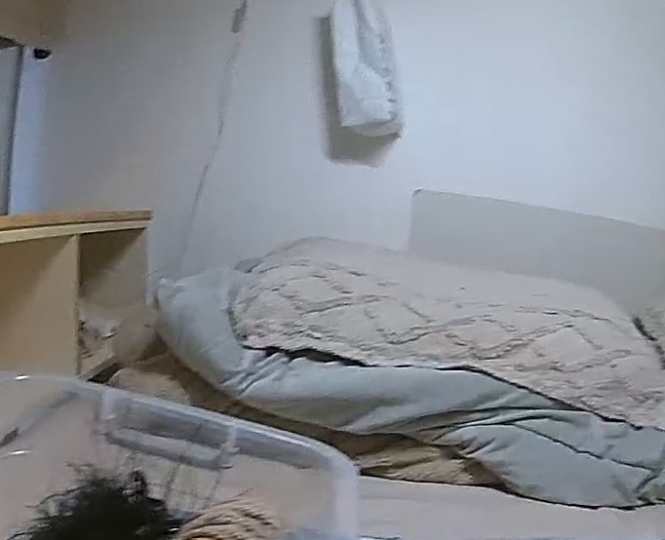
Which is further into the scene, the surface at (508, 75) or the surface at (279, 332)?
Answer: Of the surface at (508, 75) and the surface at (279, 332), the one sitting further away is the surface at (508, 75).
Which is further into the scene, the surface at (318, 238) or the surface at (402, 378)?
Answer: Of the surface at (318, 238) and the surface at (402, 378), the one sitting further away is the surface at (318, 238).
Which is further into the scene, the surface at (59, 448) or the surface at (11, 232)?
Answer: Of the surface at (59, 448) and the surface at (11, 232), the one sitting further away is the surface at (11, 232).
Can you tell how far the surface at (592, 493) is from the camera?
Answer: The surface at (592, 493) has a depth from the camera of 734 mm.
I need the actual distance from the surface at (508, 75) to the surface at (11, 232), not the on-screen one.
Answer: The Euclidean distance from the surface at (508, 75) to the surface at (11, 232) measures 1002 mm.
